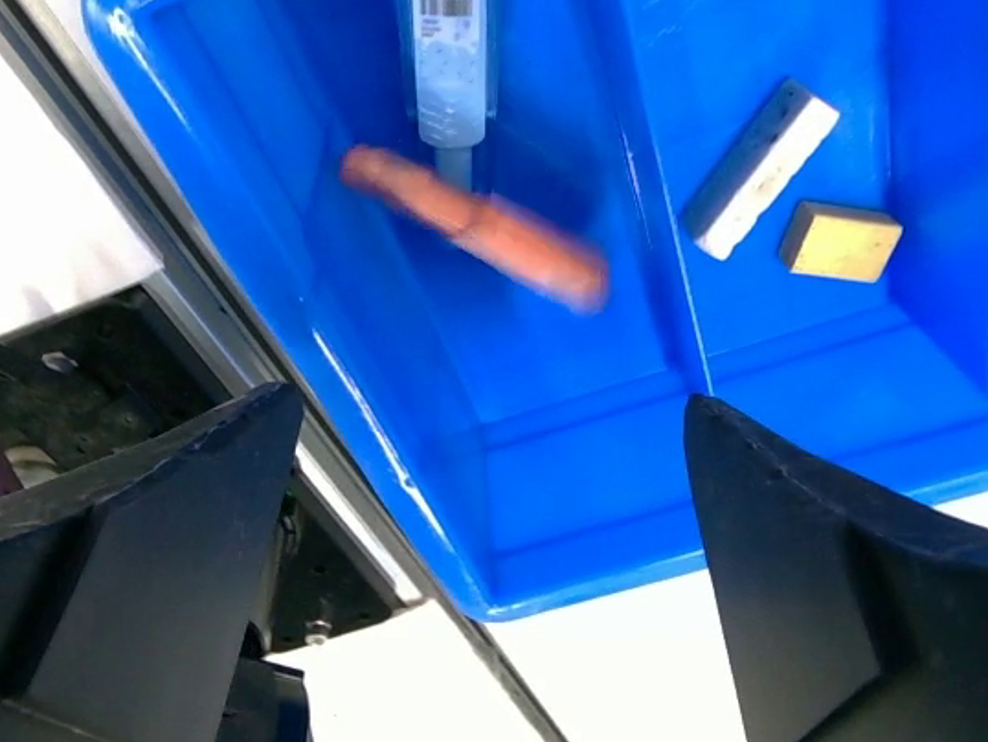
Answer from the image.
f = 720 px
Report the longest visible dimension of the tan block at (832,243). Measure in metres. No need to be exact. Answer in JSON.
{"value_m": 0.04}
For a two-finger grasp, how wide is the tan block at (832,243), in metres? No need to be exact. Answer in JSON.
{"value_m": 0.02}
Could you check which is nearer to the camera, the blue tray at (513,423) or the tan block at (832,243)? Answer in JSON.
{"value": "tan block"}
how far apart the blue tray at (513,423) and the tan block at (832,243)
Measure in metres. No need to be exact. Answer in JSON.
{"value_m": 0.13}
